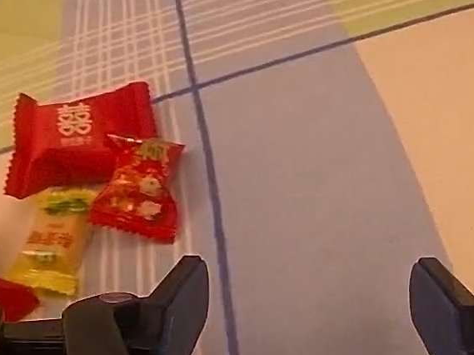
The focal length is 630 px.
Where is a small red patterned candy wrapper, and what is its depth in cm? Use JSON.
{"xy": [61, 141], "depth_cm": 24.5}
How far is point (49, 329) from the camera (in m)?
0.086
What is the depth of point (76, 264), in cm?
22.5
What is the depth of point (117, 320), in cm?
9.2
